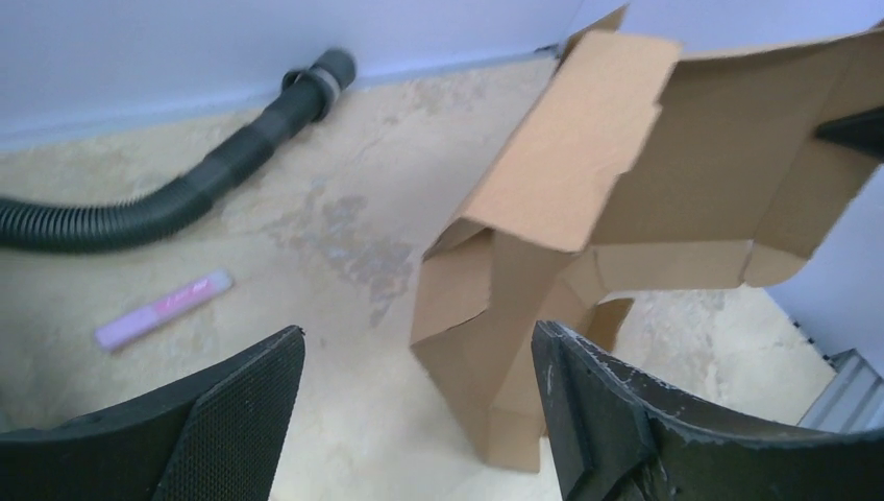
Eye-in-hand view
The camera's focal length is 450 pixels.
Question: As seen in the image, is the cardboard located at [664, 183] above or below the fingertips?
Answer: The cardboard located at [664, 183] appears above the fingertips in the image.

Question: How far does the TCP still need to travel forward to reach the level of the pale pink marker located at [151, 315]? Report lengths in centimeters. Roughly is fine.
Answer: I'd say 15 centimeters.

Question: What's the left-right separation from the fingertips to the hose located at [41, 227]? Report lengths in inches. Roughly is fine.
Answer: Roughly 14 inches to the left.

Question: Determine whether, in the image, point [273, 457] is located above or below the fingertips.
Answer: In the image, point [273, 457] is below the fingertips.

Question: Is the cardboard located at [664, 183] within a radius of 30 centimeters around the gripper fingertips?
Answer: no

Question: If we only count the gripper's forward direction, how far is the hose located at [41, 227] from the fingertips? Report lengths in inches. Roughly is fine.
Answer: Roughly 8 inches.

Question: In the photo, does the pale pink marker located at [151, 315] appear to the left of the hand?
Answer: yes

